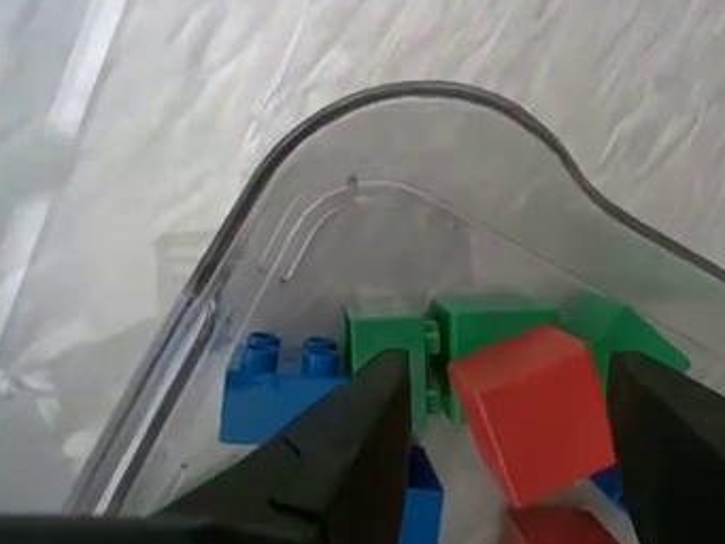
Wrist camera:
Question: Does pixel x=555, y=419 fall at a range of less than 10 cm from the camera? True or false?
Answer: false

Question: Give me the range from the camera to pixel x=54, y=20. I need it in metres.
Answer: 0.200 m

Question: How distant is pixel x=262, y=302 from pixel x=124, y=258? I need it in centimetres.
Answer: 4.2 cm

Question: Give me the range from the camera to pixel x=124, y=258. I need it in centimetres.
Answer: 20.9 cm

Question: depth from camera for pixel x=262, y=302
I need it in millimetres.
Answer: 213 mm

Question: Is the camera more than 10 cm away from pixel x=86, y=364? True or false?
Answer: true

